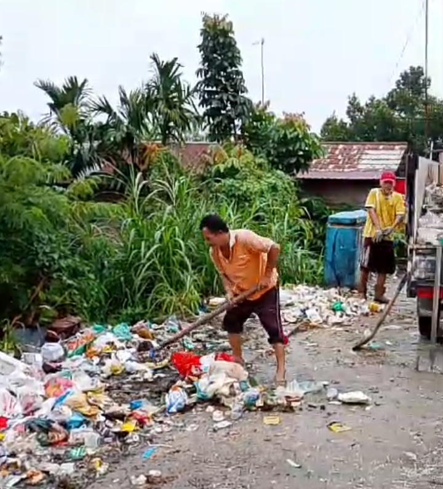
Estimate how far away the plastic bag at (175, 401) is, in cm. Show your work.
Edges: (175, 385), (175, 413)
Physical size ≈ 19.7 cm
Apparent size = 413 - 385 = 28 px
Focal length ≈ 750 px
Distance = focal length × physical size / apparent size = 750 × 19.7 / 28 = 527.7 cm
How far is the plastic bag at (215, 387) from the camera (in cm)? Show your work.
Edges: (195, 387), (236, 380)
Physical size ≈ 30.7 cm
Apparent size = √((236 - 195)² + (387 - 380)²) = 42 px
Distance = focal length × physical size / apparent size = 750 × 30.7 / 42 = 548.2 cm
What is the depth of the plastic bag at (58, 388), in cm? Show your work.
Edges: (44, 386), (72, 386)
Physical size ≈ 20.7 cm
Apparent size = 72 - 44 = 28 px
Distance = focal length × physical size / apparent size = 750 × 20.7 / 28 = 554.5 cm
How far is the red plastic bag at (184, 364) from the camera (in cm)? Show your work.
Edges: (171, 363), (201, 363)
Physical size ≈ 24.1 cm
Apparent size = 201 - 171 = 30 px
Distance = focal length × physical size / apparent size = 750 × 24.1 / 30 = 602.5 cm
